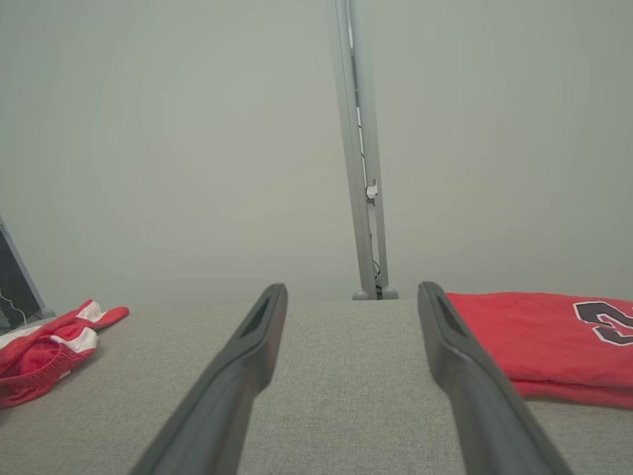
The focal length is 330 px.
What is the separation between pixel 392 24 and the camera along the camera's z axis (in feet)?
1.990

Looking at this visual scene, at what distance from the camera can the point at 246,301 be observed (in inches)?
34.62

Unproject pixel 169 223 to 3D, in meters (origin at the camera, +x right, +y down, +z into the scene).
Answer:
(-0.364, -0.032, 0.851)

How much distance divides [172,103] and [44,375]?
57.8 cm

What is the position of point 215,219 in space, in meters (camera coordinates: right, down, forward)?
(-0.242, -0.042, 0.819)

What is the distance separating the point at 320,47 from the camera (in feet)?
2.108

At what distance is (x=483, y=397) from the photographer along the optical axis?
6.5cm

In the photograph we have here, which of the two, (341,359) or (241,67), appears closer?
(341,359)

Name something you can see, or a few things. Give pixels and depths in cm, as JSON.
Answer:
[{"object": "jersey", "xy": [552, 336], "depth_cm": 28.9}]

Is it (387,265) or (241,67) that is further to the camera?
(387,265)

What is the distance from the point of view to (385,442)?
244mm

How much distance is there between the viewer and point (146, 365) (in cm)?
39.8

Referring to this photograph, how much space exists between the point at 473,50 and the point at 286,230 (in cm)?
53.8

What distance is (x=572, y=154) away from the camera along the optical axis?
23.59 inches

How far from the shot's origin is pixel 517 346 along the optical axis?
28.3cm

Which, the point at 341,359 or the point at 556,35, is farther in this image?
the point at 556,35

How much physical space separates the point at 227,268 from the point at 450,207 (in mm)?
561

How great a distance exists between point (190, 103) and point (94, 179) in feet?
1.100
